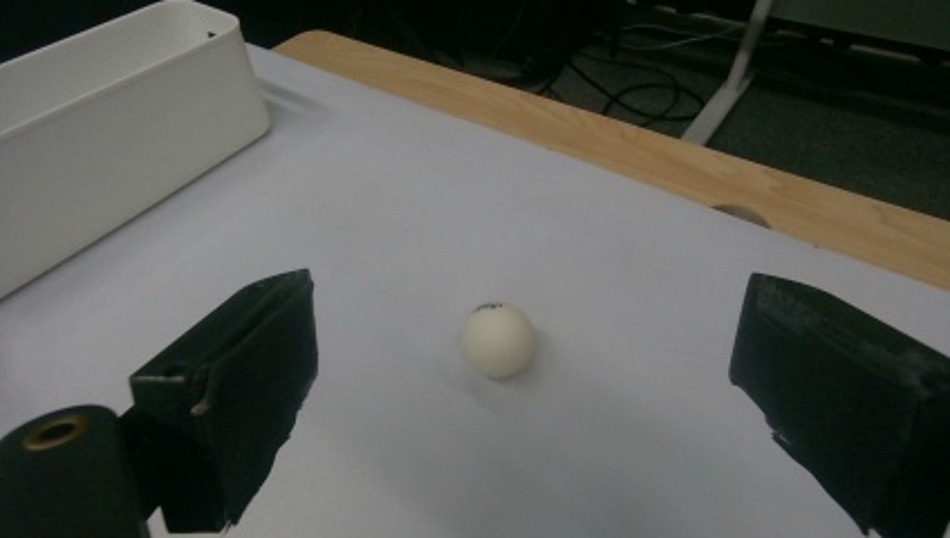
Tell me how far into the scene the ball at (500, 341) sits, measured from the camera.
24.6 centimetres
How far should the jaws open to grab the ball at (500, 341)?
4.0 centimetres
